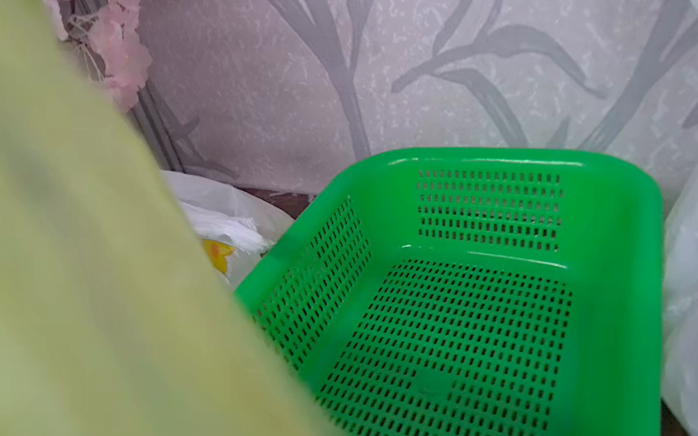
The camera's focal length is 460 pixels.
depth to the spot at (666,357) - 9.0 in.
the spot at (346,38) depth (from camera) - 21.4 in.
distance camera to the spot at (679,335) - 9.0 in.
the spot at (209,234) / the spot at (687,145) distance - 16.5 in.
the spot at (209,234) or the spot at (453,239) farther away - The spot at (453,239).
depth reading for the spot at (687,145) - 16.7 in.
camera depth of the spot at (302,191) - 26.8 in.
